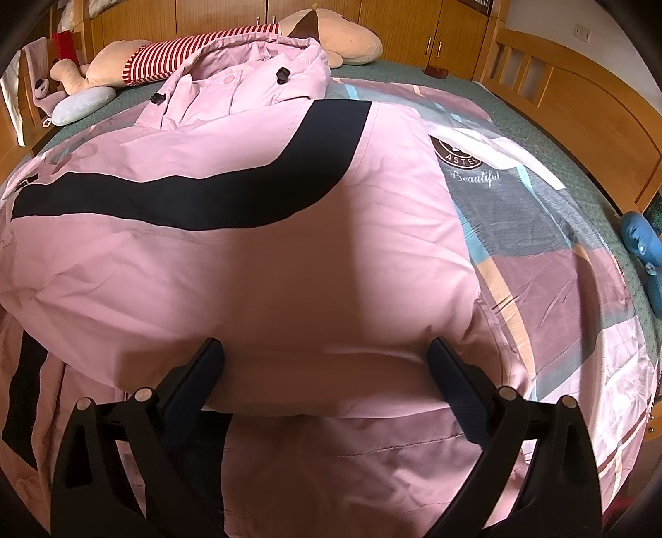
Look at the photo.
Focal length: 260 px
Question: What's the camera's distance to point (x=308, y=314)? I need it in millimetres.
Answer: 114

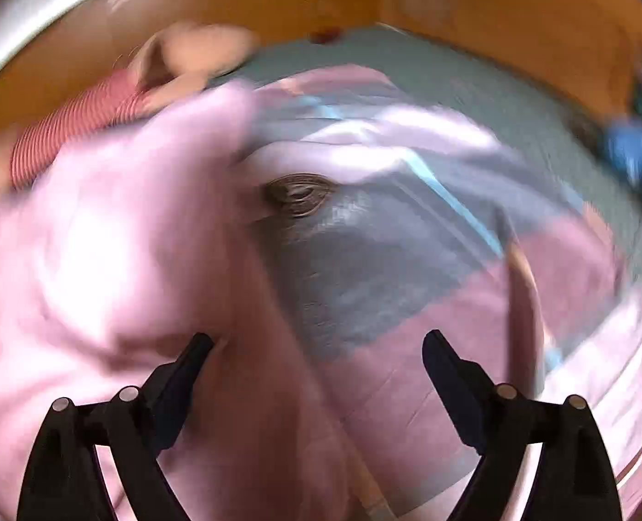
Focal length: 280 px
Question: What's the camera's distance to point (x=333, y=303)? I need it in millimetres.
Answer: 228

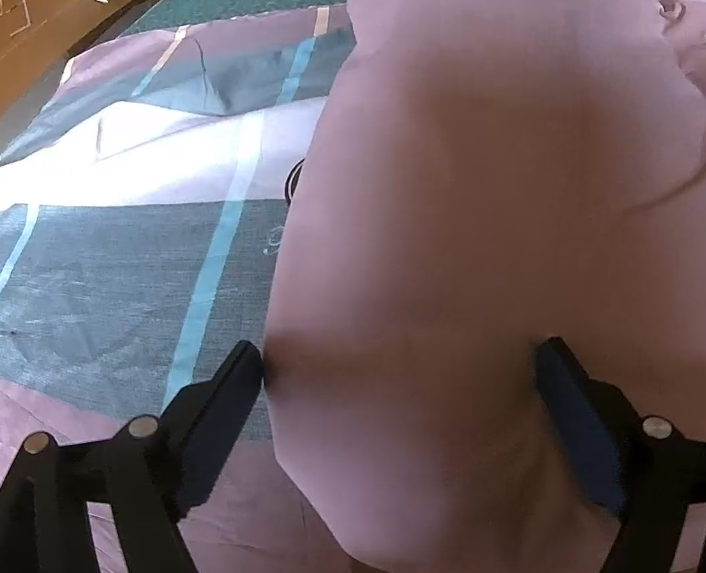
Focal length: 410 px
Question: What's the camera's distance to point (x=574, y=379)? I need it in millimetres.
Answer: 85

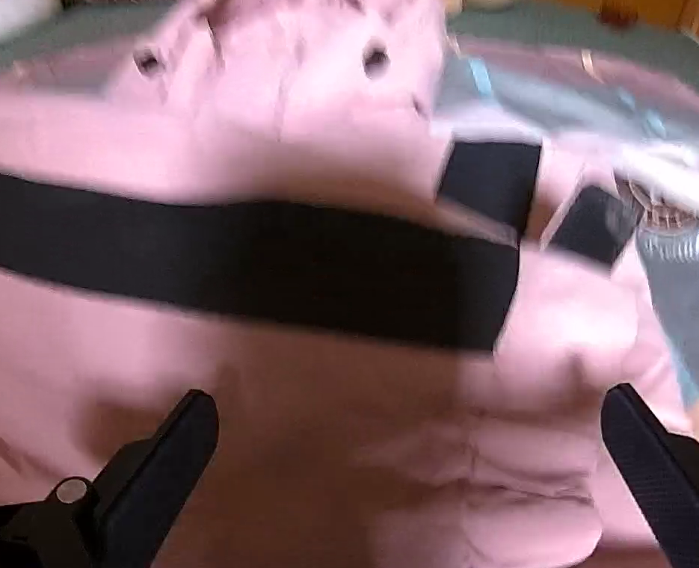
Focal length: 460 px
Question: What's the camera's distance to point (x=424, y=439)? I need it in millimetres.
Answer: 133

